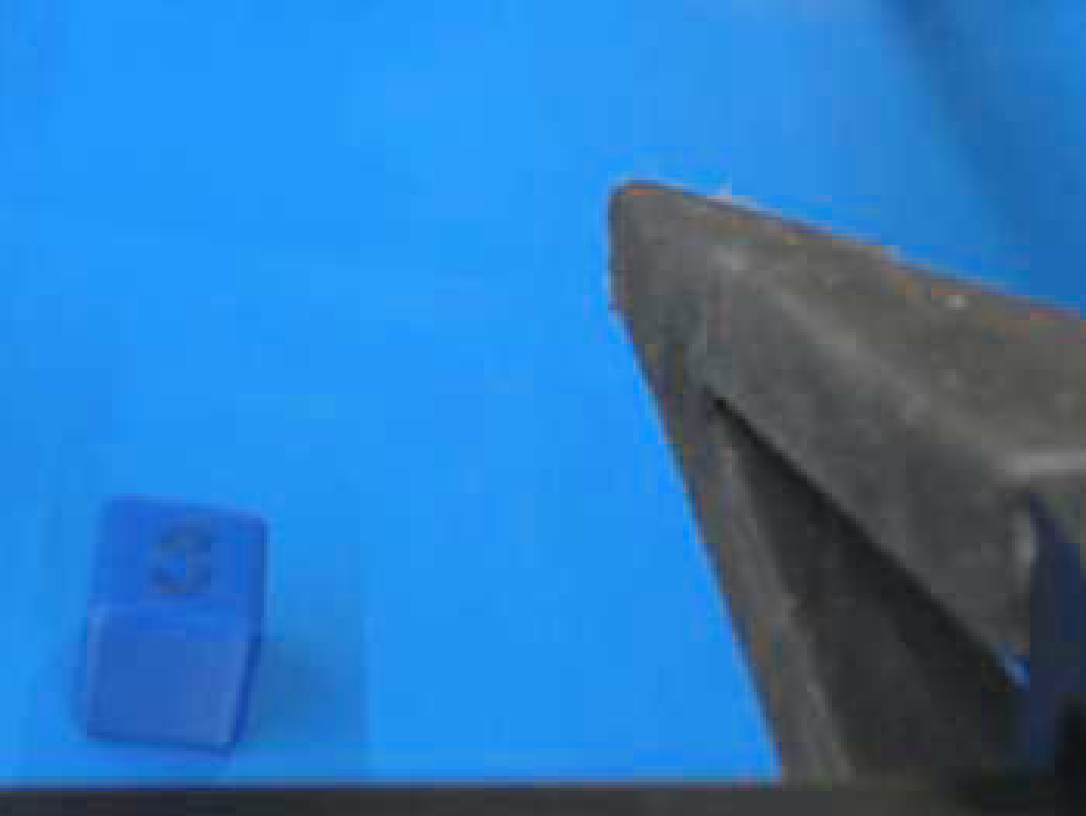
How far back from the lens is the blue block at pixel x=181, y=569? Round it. Depth: 45 cm.
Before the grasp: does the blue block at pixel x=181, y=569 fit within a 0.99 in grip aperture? no
